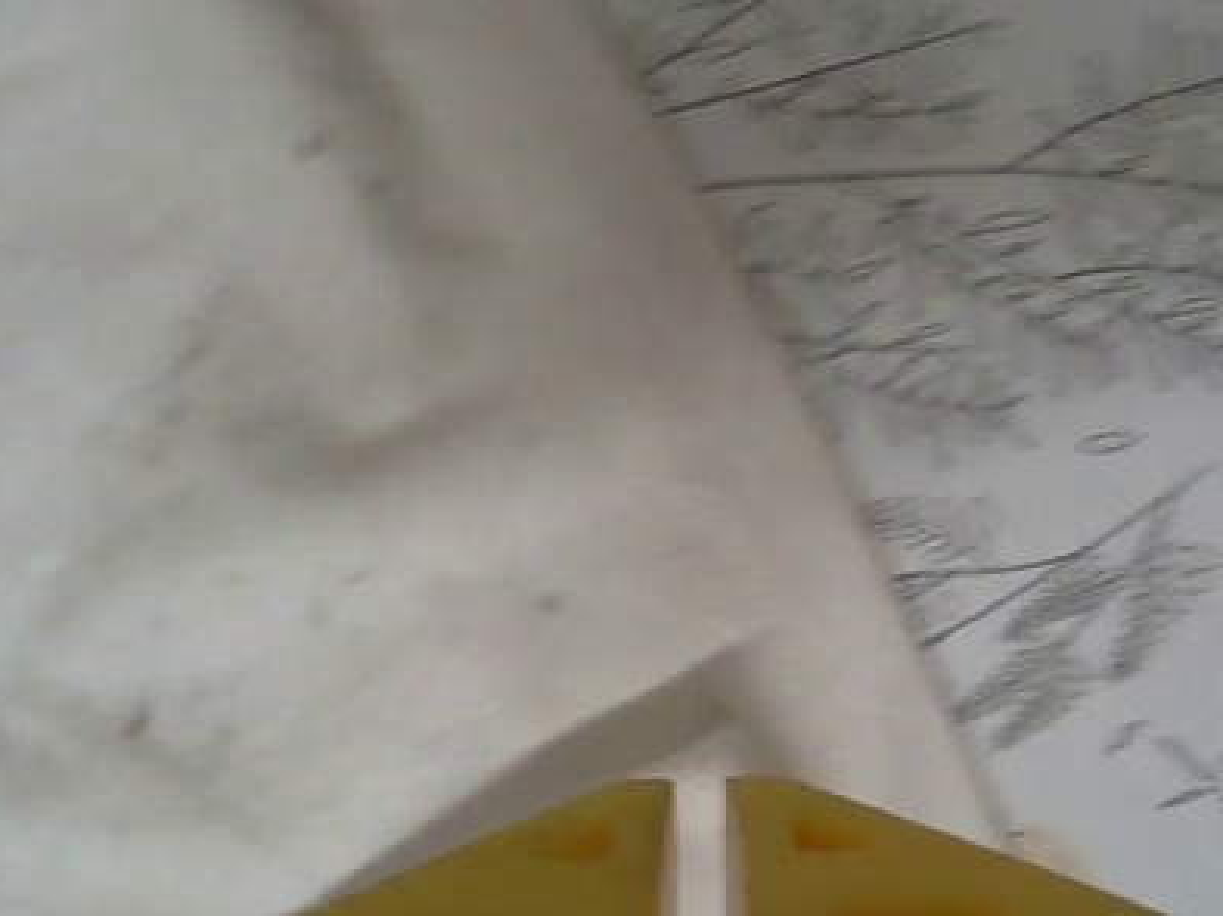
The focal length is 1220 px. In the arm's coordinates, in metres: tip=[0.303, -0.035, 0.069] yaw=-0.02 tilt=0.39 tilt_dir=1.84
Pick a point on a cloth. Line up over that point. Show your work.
Cloth: at (259, 464)
Going straight down, the gripper lands at: (748, 631)
Offset right in the picture ≈ -0.061 m
Offset up in the picture ≈ 0.021 m
Picture right, in the arm's axes = (cos(yaw), sin(yaw)) = (cos(-0.02), sin(-0.02)) = (1.000, -0.020)
Picture up, in the arm's axes = (-sin(yaw), cos(yaw)) = (0.020, 1.000)
Move = offset right × picture right + offset up × picture up = -0.061 × (1.000, -0.020) + 0.021 × (0.020, 1.000) = (-0.061, 0.022) m
Target = tip + move = (0.303, -0.035) + (-0.061, 0.022) = (0.242, -0.013) m
Distance to move = √((-0.061)² + 0.022²) = 0.065 m
Lined up already (within 0.02 m)? 0.065 ≥ 0.02, so no
